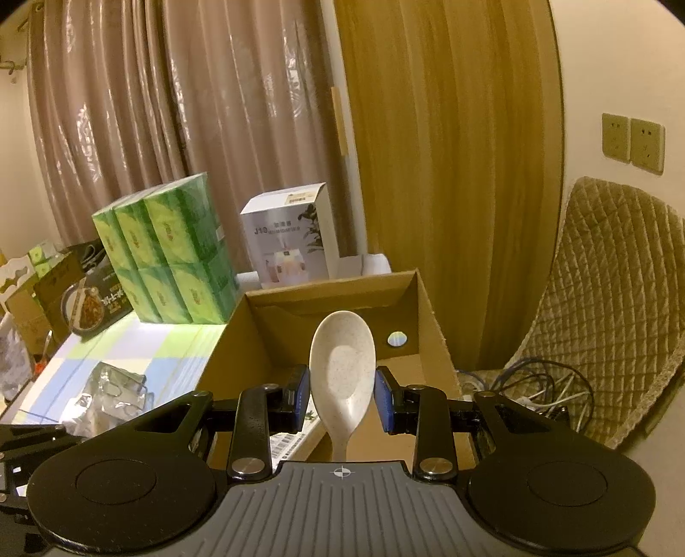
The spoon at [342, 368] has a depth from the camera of 0.15 meters.
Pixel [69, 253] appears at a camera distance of 1.08 meters.
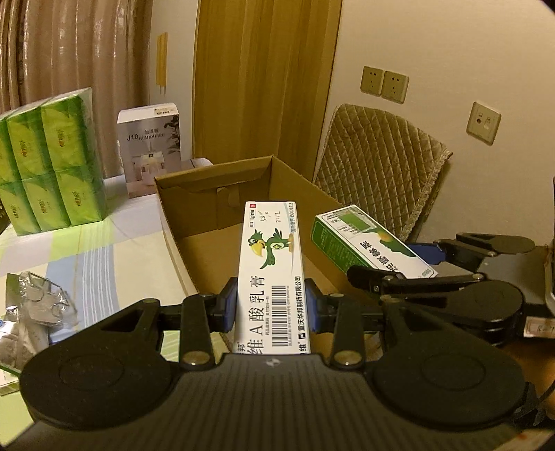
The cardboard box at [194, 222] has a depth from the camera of 0.44 meters.
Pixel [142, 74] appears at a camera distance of 1.10 meters.
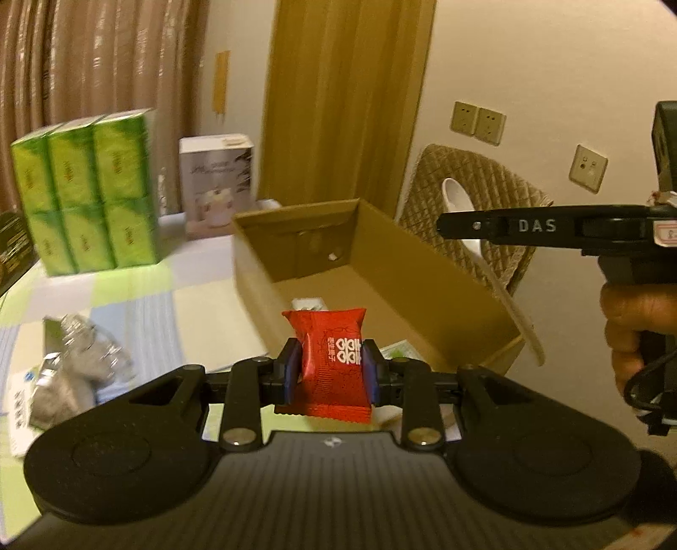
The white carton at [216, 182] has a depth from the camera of 0.54 meters.
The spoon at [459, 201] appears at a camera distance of 0.23 meters.
